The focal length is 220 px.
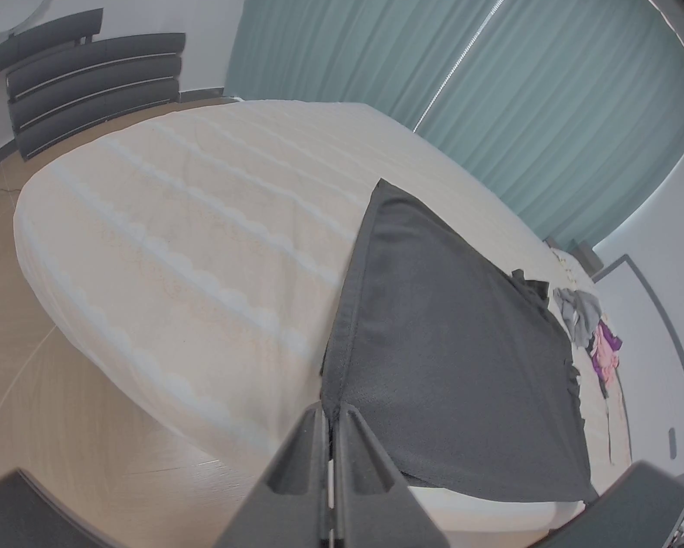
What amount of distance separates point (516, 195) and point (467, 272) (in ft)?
5.34

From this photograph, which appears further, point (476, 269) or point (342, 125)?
point (342, 125)

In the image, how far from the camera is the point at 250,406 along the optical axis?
12.8 cm

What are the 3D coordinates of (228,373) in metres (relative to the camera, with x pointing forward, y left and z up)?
(0.134, 0.078, -0.067)

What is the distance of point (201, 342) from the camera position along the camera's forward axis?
0.14 m

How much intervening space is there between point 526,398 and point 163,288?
1.345ft

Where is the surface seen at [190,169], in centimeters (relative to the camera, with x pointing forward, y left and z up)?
(22.8, 18.3, 13.1)

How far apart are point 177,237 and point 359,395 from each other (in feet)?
0.66

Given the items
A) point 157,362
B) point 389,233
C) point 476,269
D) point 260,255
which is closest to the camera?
point 157,362

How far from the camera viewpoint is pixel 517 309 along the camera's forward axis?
0.34 metres

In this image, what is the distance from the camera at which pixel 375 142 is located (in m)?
0.59

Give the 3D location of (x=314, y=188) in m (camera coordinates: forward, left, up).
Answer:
(0.307, 0.039, 0.121)

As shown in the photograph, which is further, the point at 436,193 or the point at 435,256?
the point at 436,193

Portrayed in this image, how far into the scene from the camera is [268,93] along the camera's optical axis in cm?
159.7

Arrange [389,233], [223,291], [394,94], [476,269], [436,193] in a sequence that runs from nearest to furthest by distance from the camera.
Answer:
[223,291] → [389,233] → [476,269] → [436,193] → [394,94]

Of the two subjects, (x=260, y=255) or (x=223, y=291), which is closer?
(x=223, y=291)

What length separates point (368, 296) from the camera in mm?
210

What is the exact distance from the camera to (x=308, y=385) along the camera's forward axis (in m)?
0.15

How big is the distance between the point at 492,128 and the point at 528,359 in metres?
1.59

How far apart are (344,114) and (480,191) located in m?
0.67

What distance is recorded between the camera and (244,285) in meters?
0.17

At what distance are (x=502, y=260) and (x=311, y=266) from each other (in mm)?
513

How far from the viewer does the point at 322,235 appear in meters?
0.25
